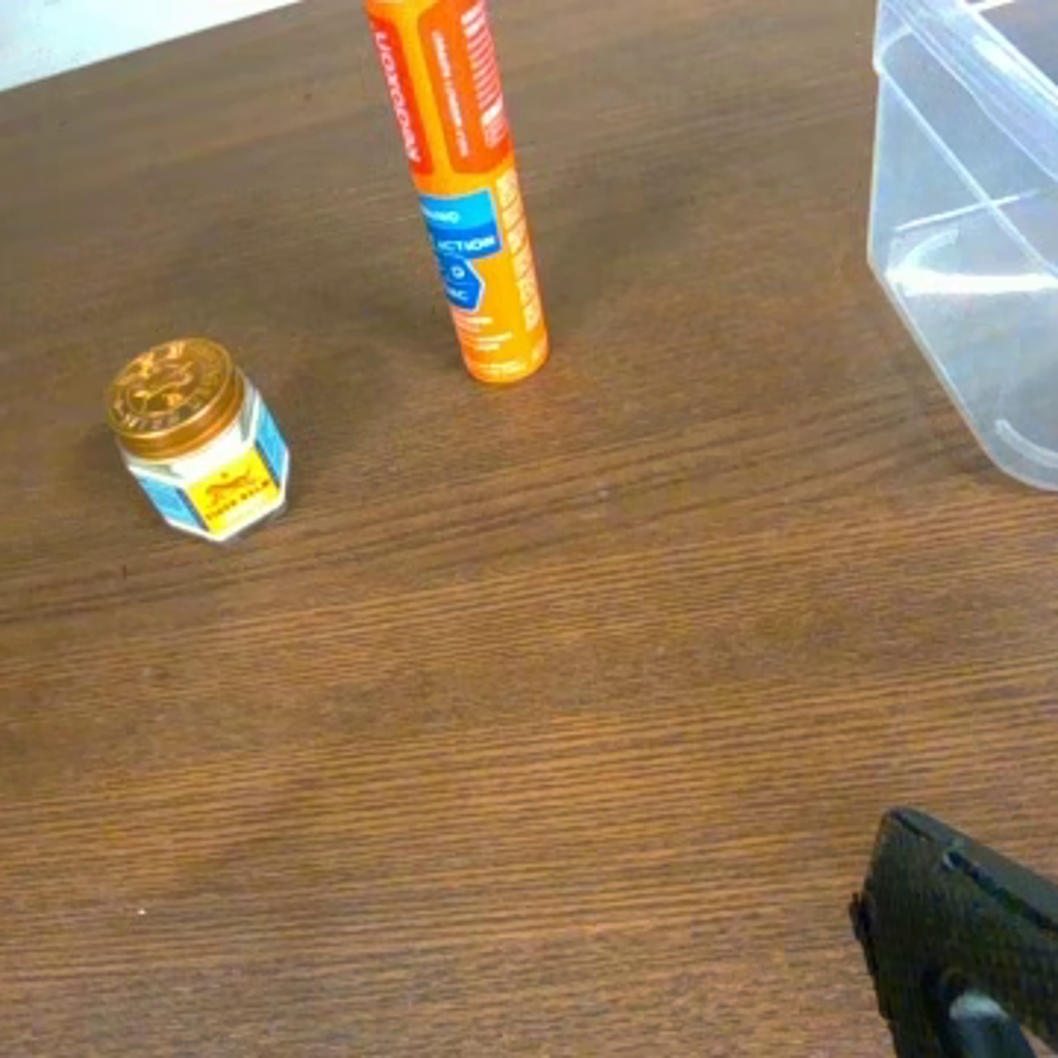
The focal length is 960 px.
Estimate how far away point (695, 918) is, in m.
0.195
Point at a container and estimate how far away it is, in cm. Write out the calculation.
Location: (451, 174)
Opposite edges: (422, 195), (514, 175)
Size in the image = sqrt((514 - 422)^2 + (195 - 175)^2) = 94 px
Actual size: about 2.5 cm
Depth = focal length * actual size / size in the image = 960 * 2.5 / 94 = 25.5 cm
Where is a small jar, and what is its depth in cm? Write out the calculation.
Location: (189, 415)
Opposite edges: (149, 350), (247, 527)
Size in the image = sqrt((247 - 149)^2 + (527 - 350)^2) = 202 px
Actual size: about 5.9 cm
Depth = focal length * actual size / size in the image = 960 * 5.9 / 202 = 28.0 cm
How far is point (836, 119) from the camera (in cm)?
34.8
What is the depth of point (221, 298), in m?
0.378
